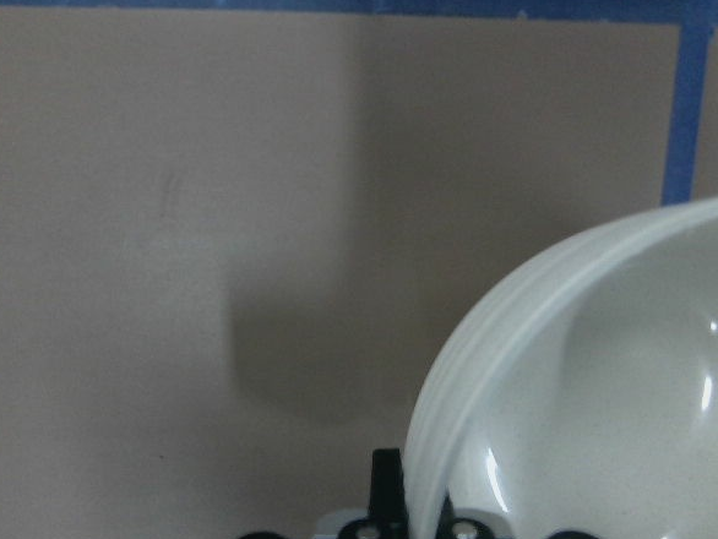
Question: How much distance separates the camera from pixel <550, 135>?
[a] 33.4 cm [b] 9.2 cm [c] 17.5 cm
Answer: [c]

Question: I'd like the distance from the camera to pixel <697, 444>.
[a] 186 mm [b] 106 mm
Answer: [a]

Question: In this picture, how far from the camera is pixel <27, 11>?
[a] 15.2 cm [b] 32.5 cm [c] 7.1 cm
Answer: [a]

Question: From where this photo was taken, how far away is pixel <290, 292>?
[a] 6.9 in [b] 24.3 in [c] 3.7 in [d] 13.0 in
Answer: [a]

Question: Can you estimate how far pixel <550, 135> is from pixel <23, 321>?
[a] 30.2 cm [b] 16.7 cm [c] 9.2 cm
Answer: [b]

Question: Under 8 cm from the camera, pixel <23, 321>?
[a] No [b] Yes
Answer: [a]

